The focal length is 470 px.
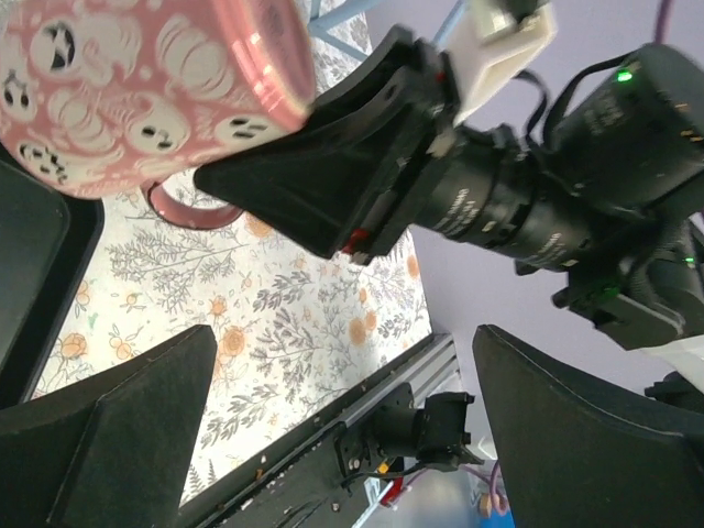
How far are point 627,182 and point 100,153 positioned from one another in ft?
0.73

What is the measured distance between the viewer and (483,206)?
228 mm

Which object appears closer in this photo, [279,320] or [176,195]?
[176,195]

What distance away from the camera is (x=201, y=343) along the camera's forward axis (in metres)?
0.14

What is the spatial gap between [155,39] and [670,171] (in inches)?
8.13

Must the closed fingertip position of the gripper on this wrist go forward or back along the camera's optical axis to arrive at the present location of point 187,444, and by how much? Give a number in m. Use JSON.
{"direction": "back", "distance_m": 0.025}

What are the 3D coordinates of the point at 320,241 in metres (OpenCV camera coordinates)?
(-0.016, -0.011, 0.243)

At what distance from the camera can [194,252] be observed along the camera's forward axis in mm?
445

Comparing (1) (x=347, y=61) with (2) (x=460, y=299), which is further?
(2) (x=460, y=299)

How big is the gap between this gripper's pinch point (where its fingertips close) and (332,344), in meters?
0.46

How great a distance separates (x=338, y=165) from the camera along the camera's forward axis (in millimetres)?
214

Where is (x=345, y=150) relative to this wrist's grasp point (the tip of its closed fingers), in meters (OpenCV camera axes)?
(-0.001, -0.069, 0.054)

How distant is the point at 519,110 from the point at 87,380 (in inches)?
31.79

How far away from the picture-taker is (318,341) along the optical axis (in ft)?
1.90

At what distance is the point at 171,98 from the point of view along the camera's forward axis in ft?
0.57

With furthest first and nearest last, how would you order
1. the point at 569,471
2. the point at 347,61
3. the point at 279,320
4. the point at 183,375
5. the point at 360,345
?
the point at 347,61 > the point at 360,345 > the point at 279,320 > the point at 183,375 > the point at 569,471

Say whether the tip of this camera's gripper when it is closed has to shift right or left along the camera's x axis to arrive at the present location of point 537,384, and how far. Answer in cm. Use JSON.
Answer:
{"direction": "right", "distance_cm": 4.1}

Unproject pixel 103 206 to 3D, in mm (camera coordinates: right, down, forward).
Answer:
(-186, -43, 354)

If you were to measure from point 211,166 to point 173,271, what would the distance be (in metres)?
0.22

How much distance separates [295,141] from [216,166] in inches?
1.64

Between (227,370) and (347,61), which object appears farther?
(347,61)

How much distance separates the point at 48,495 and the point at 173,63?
0.15 m

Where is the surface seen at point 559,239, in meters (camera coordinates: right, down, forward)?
(0.107, -0.013, 0.244)

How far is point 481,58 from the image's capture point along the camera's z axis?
0.18m

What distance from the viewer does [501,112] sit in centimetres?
79.4

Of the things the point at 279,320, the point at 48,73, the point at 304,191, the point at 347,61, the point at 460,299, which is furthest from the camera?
the point at 460,299

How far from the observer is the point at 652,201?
220 millimetres
